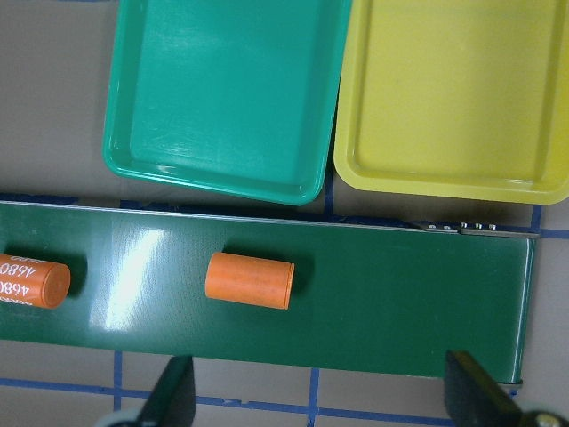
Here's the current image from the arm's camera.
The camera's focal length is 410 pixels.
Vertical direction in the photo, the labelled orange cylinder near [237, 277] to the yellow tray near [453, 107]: up.
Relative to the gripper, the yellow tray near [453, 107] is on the right.
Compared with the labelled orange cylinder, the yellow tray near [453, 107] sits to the right in the photo.
